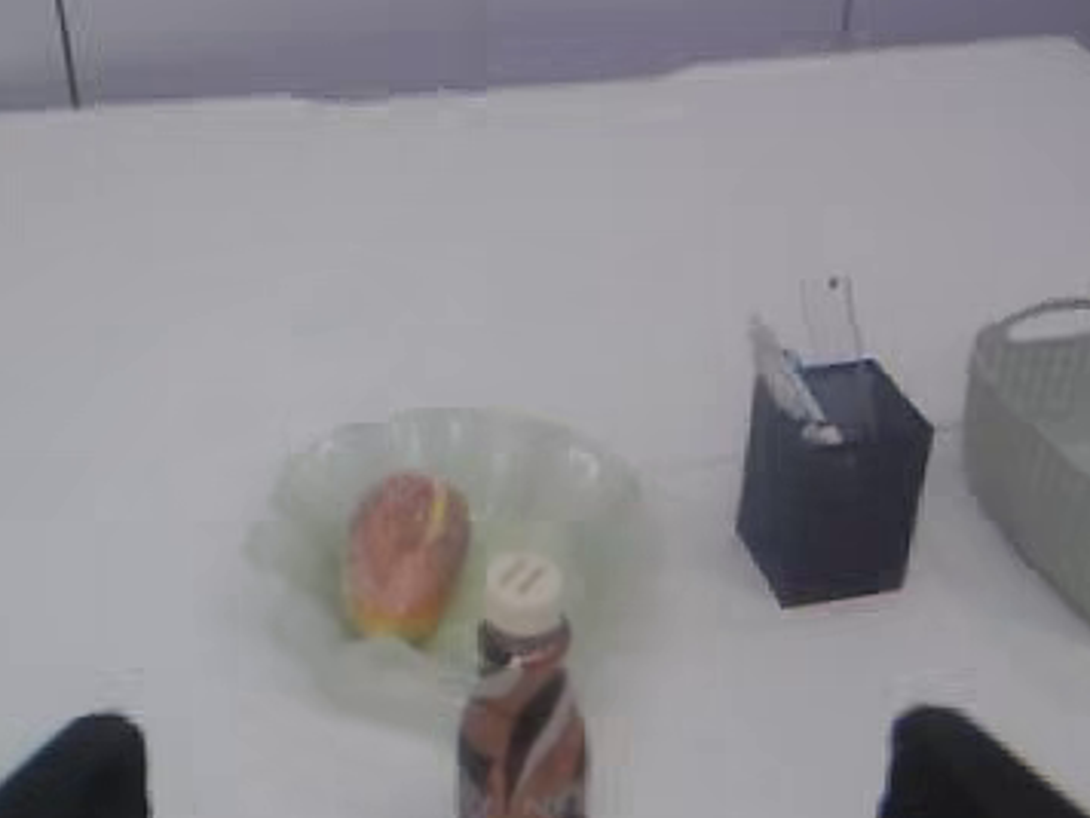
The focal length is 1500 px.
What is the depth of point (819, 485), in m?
0.777
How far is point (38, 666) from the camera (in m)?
0.784
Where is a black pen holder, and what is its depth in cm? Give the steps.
Location: (825, 510)
Edge pixels: (819, 600), (849, 366)
Apparent size = sqrt((849 - 819)**2 + (600 - 366)**2) = 236 px
True size ~ 12.8 cm
Distance = focal length * true size / apparent size = 1500 * 12.8 / 236 = 81.4 cm
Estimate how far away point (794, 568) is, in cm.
80.9
